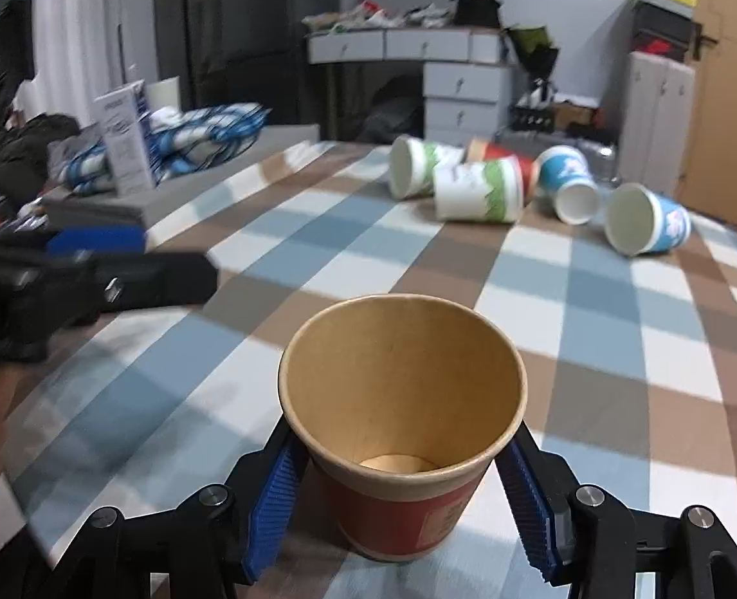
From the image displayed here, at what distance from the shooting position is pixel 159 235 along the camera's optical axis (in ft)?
1.25

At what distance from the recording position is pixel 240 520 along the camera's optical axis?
0.231ft

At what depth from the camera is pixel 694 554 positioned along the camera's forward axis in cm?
4.3

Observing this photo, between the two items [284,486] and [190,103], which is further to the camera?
[190,103]

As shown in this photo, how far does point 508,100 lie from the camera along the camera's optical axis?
158.3cm

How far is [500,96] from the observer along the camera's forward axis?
57.90 inches

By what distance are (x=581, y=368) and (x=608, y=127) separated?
184.8cm

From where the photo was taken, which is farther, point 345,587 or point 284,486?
point 345,587

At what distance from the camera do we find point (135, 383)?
0.22m

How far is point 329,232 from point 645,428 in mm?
312

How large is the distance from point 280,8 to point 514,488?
7.202 feet

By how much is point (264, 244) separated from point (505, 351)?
298 mm

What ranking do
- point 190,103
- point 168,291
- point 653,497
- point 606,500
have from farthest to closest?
point 190,103
point 653,497
point 168,291
point 606,500

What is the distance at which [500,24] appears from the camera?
1.37 meters

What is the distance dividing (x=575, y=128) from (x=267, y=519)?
159.1 cm

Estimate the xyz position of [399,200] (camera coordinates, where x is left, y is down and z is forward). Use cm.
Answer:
(-3.4, -11.2, 44.0)

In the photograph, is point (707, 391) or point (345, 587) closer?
point (345, 587)

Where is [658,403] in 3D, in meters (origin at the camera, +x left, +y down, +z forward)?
(-0.173, 0.062, 0.186)

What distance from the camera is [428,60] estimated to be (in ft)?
4.93

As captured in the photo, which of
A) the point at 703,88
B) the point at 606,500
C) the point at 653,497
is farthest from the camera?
the point at 703,88

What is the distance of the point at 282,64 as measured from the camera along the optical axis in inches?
69.40

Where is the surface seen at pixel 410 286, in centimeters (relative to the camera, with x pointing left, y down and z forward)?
(-3.1, -1.0, 29.6)

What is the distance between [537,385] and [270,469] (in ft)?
0.56
